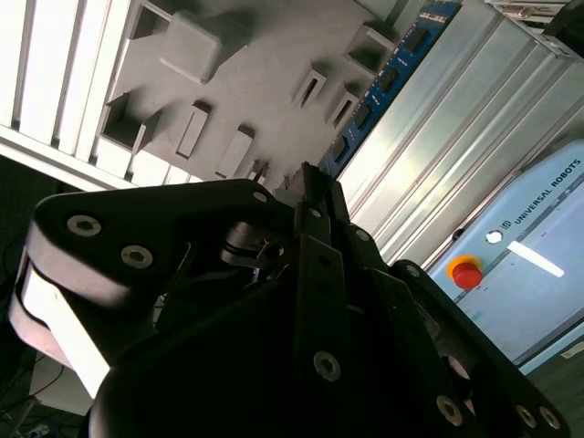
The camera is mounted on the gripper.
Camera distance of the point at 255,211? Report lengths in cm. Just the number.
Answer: 11.1
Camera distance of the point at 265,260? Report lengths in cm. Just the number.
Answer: 11.3
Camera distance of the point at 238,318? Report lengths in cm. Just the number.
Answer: 7.6
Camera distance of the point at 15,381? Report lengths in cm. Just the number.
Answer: 187.2
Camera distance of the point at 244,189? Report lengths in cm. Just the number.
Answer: 11.6
